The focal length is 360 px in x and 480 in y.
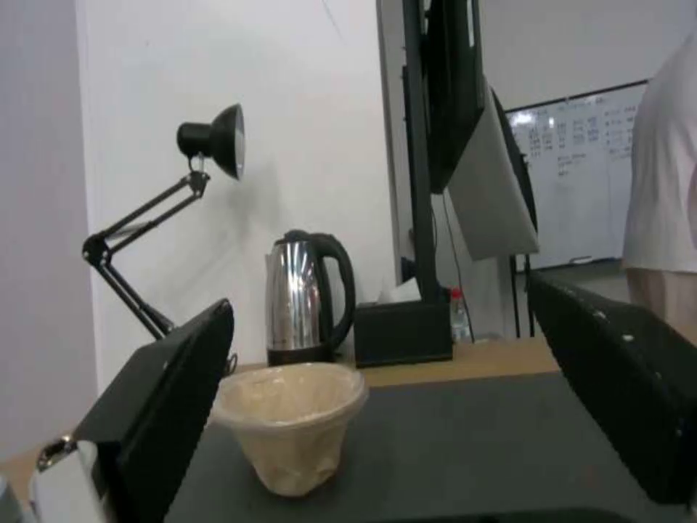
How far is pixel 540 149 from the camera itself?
2478mm

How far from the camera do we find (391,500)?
30.5 cm

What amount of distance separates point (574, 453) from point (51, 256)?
115.1 centimetres

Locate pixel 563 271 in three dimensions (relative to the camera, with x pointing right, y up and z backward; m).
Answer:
(1.574, -0.034, -2.584)

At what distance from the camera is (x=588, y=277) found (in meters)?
2.558

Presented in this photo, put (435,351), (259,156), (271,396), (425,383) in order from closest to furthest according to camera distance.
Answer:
(271,396) < (425,383) < (435,351) < (259,156)

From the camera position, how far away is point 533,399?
477 mm

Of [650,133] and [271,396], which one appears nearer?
[271,396]

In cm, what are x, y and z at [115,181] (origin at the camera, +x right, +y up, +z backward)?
(-66.2, 17.9, -99.6)

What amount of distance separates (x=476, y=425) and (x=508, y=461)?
83 mm

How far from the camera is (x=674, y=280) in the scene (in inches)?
42.89

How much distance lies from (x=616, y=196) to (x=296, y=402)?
109.77 inches

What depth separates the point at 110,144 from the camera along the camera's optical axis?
3.273 feet

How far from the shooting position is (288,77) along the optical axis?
917 mm

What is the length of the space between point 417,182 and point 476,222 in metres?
1.108

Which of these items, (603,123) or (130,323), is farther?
(603,123)

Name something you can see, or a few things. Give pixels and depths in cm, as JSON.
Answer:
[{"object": "bowl", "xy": [291, 425], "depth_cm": 26.8}]

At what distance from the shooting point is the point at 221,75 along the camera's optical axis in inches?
37.29
